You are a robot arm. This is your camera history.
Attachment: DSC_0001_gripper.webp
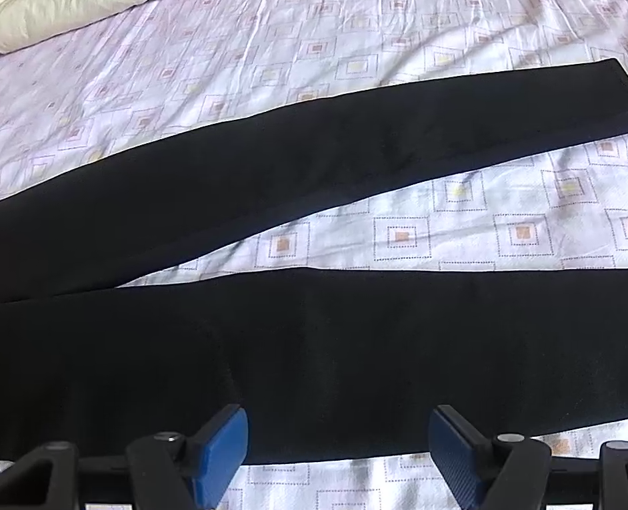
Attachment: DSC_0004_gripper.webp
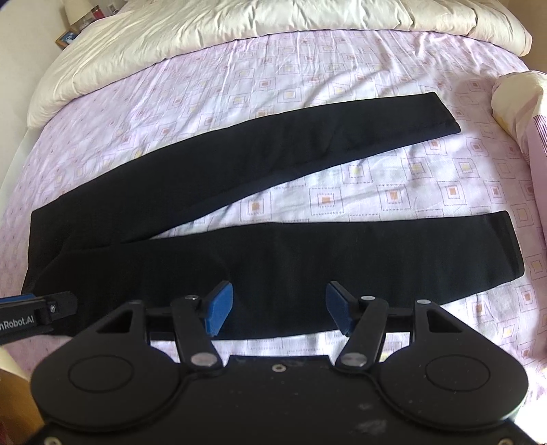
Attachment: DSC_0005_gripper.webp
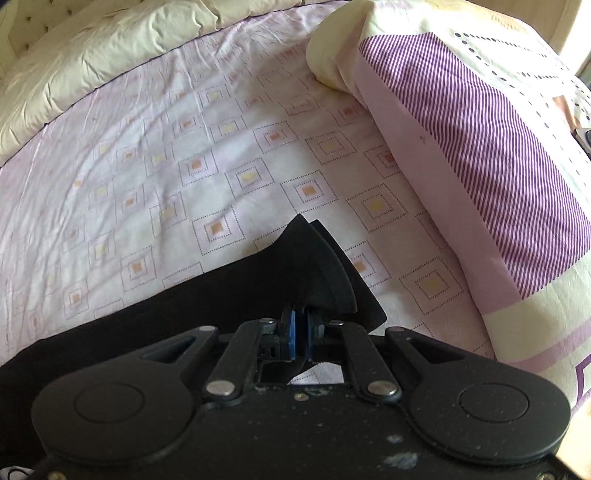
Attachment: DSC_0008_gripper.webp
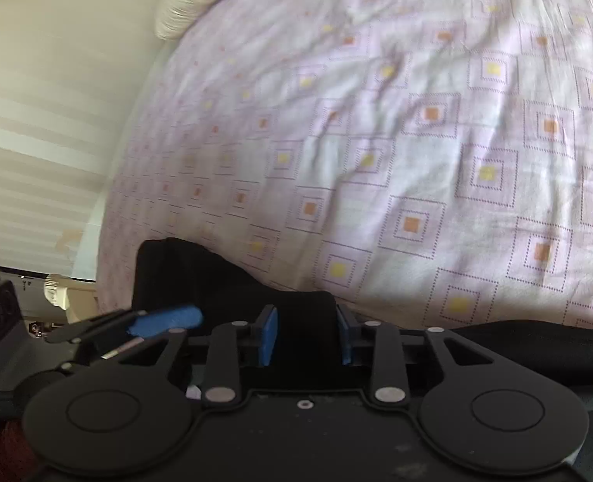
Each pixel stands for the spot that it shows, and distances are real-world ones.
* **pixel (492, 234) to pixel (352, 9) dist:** 26.7 cm
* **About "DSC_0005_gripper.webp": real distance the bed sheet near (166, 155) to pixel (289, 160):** 15.3 cm
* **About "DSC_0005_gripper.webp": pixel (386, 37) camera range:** 22.4 cm
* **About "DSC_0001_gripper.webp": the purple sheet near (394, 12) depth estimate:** 46.3 cm
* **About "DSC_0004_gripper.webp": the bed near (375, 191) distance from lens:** 28.0 cm
